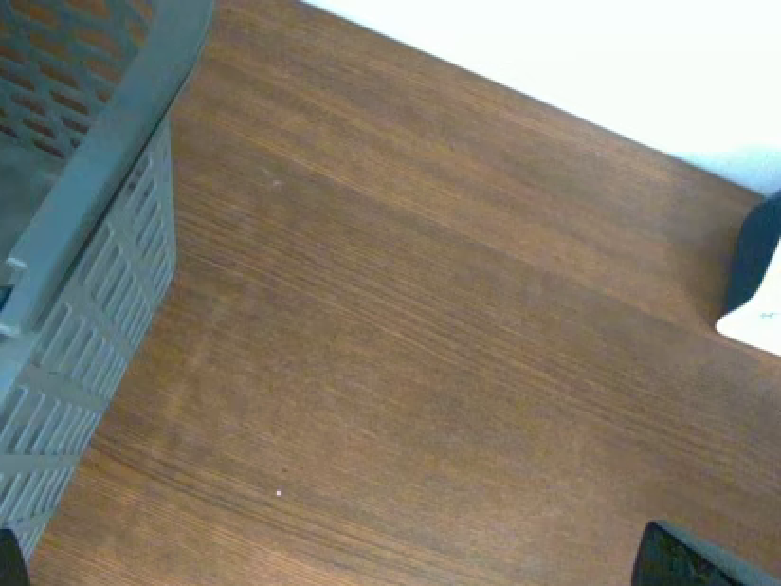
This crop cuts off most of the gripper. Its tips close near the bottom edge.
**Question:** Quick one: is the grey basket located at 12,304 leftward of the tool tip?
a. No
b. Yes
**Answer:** b.

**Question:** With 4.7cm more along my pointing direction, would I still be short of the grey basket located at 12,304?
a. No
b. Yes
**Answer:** b.

